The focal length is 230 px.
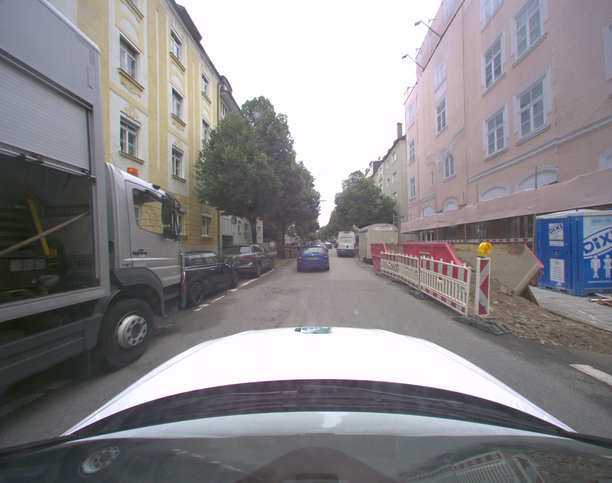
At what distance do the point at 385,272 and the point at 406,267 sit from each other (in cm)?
243

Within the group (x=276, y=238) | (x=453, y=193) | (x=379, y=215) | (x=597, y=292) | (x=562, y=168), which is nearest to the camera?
(x=597, y=292)

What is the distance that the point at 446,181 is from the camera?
1578 centimetres

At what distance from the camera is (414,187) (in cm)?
2149

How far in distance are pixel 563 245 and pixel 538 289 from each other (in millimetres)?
1419

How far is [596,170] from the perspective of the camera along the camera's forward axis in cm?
715

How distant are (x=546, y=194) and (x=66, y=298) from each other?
485 inches

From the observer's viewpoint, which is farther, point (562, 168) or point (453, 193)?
point (453, 193)

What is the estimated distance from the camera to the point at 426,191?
1897 cm

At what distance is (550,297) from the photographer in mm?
6055

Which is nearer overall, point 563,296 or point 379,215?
point 563,296

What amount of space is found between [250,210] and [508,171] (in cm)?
1531

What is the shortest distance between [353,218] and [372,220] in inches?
113

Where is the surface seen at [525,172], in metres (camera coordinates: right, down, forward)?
(9.09, -2.82, 9.65)

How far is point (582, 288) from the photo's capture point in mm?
6026

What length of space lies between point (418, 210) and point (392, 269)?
520 inches

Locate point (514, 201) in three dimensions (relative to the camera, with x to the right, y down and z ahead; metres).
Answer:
(8.41, -1.56, 9.42)

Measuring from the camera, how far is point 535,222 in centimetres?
720

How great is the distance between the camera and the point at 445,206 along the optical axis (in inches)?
630

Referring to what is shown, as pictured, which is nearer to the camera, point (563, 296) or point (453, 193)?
point (563, 296)

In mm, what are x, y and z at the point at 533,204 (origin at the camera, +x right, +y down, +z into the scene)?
(8315, -1308, 8528)

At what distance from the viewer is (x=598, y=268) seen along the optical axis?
6.03 m

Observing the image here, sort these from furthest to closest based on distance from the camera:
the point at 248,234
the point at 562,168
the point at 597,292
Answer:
the point at 248,234 > the point at 562,168 > the point at 597,292
